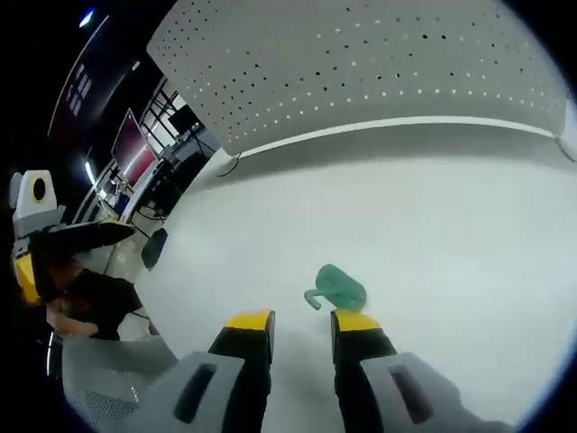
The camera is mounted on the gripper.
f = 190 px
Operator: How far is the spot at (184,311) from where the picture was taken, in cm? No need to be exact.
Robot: about 20 centimetres
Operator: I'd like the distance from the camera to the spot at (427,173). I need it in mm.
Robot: about 157 millimetres
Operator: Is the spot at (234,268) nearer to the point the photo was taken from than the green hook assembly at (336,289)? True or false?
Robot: false
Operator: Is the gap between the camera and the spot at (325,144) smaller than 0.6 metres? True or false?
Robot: true
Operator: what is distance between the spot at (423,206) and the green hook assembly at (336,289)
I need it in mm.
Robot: about 102 millimetres
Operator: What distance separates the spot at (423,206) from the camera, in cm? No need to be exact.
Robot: about 14 centimetres
